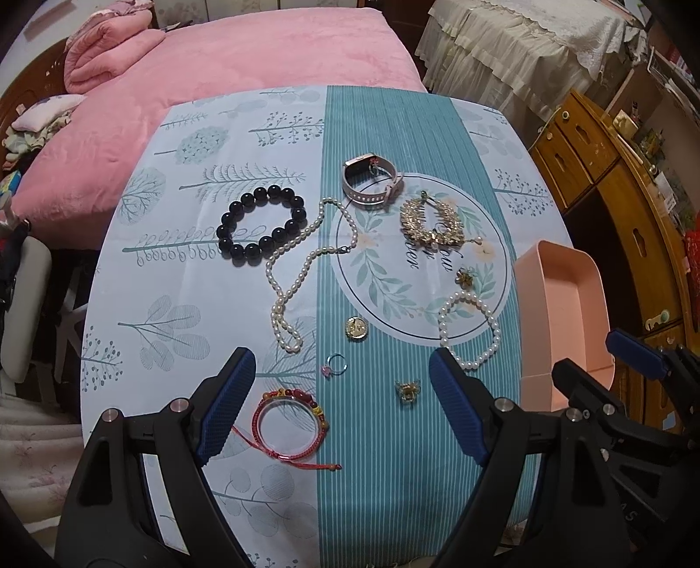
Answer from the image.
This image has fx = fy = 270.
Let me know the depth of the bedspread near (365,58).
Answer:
69.2 cm
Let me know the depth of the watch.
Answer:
29.2 cm
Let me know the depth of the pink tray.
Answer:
26.5 cm
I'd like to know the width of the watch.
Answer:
6.8 cm
